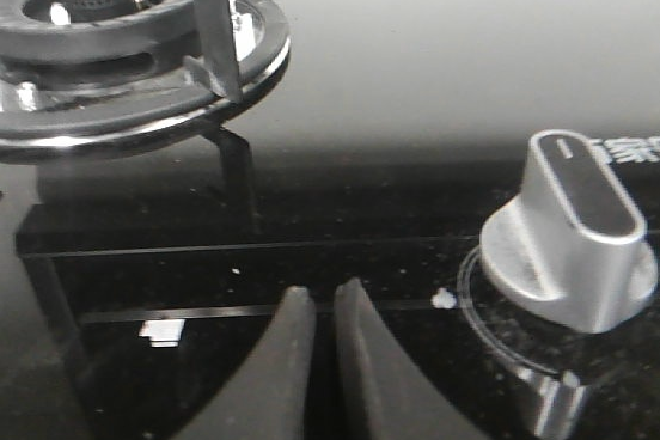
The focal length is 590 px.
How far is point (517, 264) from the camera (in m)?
0.149
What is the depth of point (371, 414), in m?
0.073
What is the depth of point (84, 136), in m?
0.234
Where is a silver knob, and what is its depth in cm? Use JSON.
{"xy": [572, 230], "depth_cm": 13.0}
